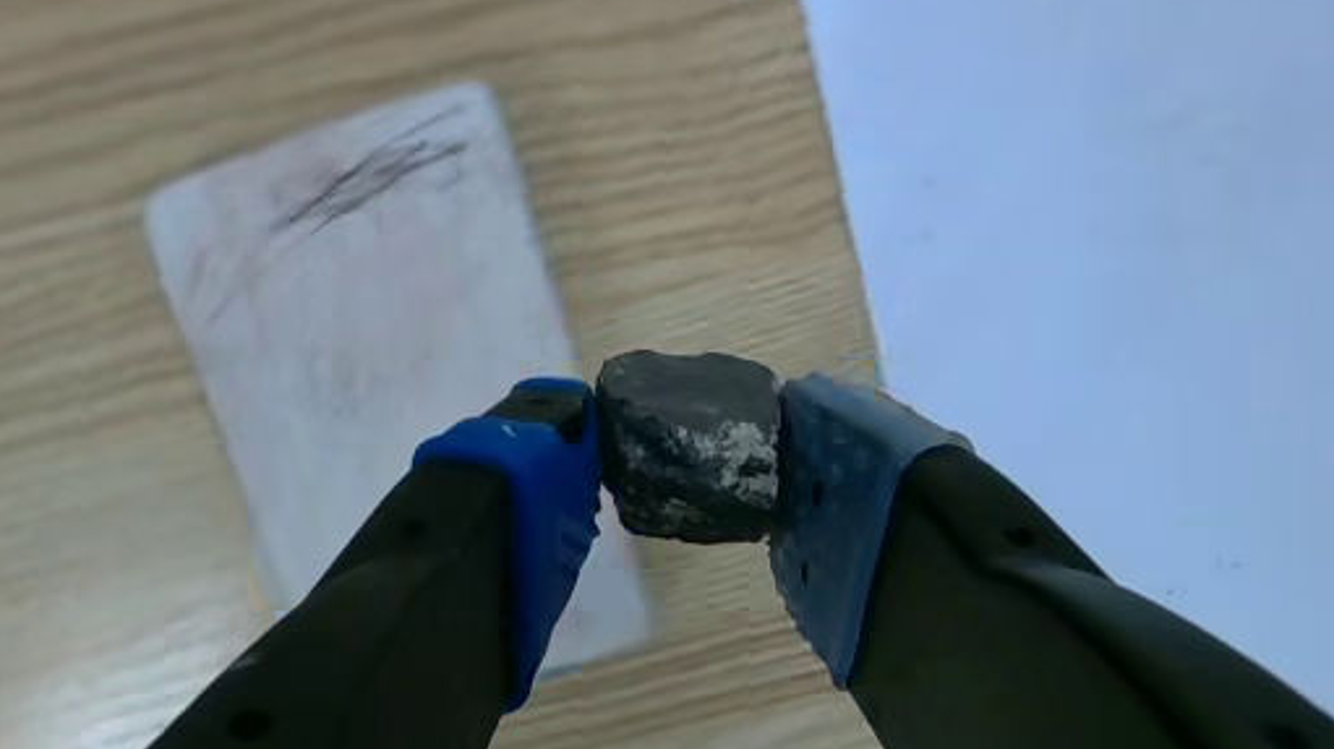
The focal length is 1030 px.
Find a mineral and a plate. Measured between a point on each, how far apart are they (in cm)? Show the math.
Mineral: pixel (693, 444), depth ≈ 12.8 cm
Plate: pixel (374, 327), depth ≈ 17.1 cm
Difference across the image ≈ 5.2 cm
Depth difference = 17.1 - 12.8 = 4.3 cm
Straight-line distance = sqrt(difference across the image^2 + depth difference^2) = sqrt(5.2^2 + 4.3^2) = 6.7 cm
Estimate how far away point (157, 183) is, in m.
0.18
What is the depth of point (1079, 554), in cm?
9.8
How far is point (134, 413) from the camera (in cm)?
18.6
